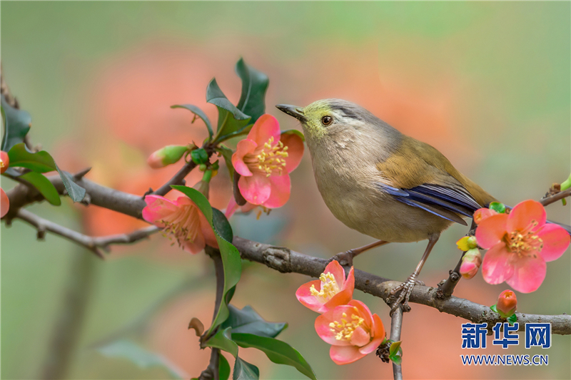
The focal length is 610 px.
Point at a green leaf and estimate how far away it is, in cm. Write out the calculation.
Position in the image: (225, 254)
Edges: (198, 191), (228, 315)
Apparent size = sqrt((228 - 198)^2 + (315 - 191)^2) = 128 px
Real size ≈ 4.6 cm
Depth = focal length * real size / apparent size = 610 * 4.6 / 128 = 21.9 cm
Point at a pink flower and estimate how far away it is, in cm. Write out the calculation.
Position in the image: (267, 162)
Edges: (263, 205), (272, 116)
Apparent size = sqrt((272 - 263)^2 + (205 - 116)^2) = 89 px
Real size ≈ 3.5 cm
Depth = focal length * real size / apparent size = 610 * 3.5 / 89 = 24.0 cm
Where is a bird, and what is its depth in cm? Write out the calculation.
Position in the image: (383, 180)
Edges: (278, 105), (441, 231)
Apparent size = sqrt((441 - 278)^2 + (231 - 105)^2) = 206 px
Real size ≈ 8.6 cm
Depth = focal length * real size / apparent size = 610 * 8.6 / 206 = 25.5 cm
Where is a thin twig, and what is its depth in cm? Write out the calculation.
Position in the image: (83, 237)
Edges: (16, 216), (155, 232)
Apparent size = sqrt((155 - 16)^2 + (232 - 216)^2) = 140 px
Real size ≈ 6.9 cm
Depth = focal length * real size / apparent size = 610 * 6.9 / 140 = 30.1 cm
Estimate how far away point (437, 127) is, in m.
0.397
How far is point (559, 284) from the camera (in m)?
0.382
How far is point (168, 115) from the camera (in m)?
0.382
